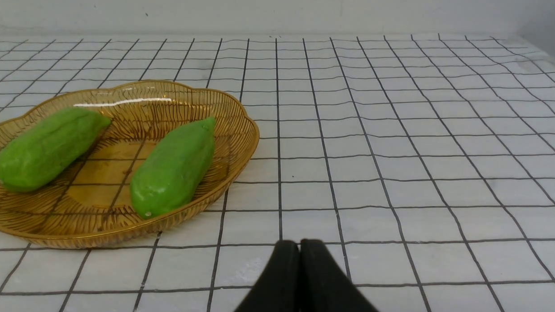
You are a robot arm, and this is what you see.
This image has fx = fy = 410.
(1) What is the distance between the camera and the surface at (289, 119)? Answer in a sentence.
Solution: It's about 47.9 cm away.
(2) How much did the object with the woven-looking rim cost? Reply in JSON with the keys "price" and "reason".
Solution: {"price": null, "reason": "The photo doesn't show what it cost, so I can't tell."}
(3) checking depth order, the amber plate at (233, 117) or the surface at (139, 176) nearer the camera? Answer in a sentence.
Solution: The surface at (139, 176) is closer to the camera.
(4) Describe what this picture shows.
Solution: A shallow amber basket-like dish holding two green, elongated fruit- or vegetable-like objects sits on a white surface with a grid of dark lines, with a dark gripper at the bottom edge.
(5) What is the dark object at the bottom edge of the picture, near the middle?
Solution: The gripper
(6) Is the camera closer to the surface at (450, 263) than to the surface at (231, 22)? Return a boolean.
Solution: true
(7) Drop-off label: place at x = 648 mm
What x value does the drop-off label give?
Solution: 648 mm
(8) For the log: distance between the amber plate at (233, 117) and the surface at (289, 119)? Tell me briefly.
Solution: Just about 8.1 cm.
